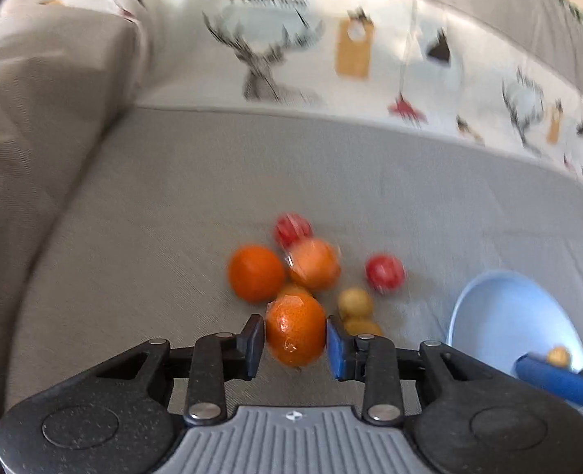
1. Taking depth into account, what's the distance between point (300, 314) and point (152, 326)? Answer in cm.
10.8
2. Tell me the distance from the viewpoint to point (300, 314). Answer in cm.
14.0
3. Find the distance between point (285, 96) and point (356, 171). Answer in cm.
18.2
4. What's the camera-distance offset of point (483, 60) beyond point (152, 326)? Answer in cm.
27.6
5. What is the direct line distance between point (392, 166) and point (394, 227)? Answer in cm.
10.8
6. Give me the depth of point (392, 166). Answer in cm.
35.9
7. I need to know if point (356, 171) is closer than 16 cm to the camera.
no
